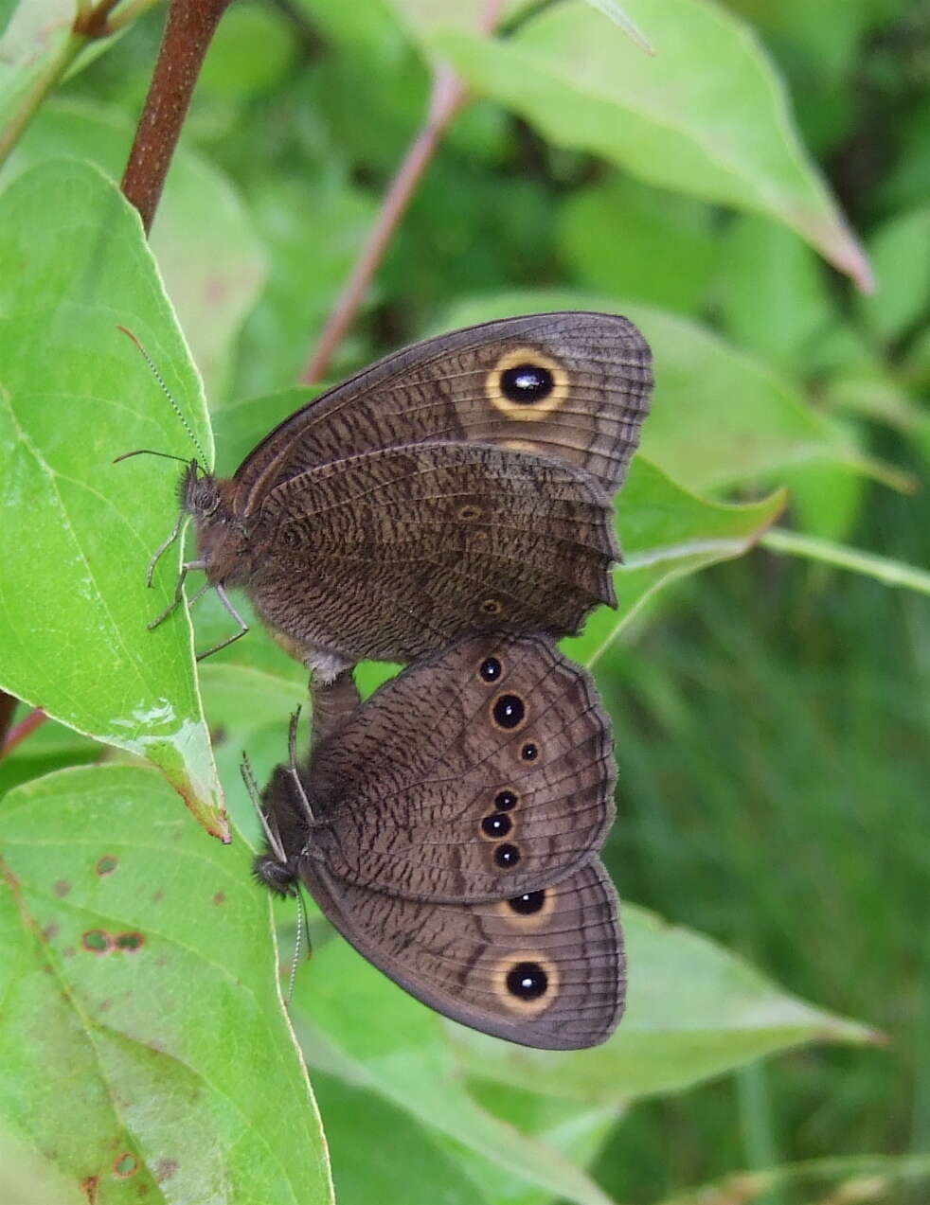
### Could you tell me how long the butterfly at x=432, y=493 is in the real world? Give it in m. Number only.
0.04

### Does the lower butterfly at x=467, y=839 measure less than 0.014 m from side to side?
no

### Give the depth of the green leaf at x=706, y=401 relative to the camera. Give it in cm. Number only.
18

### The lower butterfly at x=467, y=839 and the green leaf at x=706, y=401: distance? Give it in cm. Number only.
6

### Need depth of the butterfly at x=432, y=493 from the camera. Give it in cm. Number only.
14

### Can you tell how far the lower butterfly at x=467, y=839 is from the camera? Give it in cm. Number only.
13

